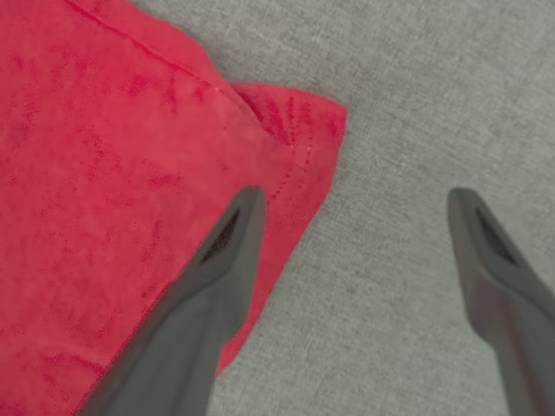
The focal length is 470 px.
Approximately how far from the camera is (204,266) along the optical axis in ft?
0.29

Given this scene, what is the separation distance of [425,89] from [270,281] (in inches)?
3.21

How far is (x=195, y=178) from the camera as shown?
148 millimetres

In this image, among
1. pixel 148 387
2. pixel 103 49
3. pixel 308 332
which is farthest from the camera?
pixel 308 332

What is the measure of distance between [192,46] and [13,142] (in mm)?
61

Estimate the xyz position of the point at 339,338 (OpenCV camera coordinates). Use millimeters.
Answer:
(22, 46, 166)

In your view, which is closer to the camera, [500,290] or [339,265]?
[500,290]

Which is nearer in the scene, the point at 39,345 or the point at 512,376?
the point at 512,376

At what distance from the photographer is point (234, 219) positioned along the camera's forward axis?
0.323ft

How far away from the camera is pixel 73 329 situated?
0.529 feet

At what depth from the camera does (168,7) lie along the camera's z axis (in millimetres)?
141

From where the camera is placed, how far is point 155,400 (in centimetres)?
6.8

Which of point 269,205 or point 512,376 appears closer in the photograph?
point 512,376

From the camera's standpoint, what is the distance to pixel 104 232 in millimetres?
155

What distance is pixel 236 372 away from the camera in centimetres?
16.9

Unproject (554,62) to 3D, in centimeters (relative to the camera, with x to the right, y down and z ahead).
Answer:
(9.6, -5.0, 14.5)

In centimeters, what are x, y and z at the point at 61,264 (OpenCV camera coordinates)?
(-6.7, 1.7, 15.7)

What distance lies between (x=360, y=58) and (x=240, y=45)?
0.04 meters

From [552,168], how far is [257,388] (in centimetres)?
13.1

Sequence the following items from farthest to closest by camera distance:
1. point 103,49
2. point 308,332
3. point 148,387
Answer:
point 308,332 → point 103,49 → point 148,387

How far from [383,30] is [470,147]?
5.0 cm

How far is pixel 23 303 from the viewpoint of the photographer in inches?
6.28

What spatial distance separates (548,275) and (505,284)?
0.11 m
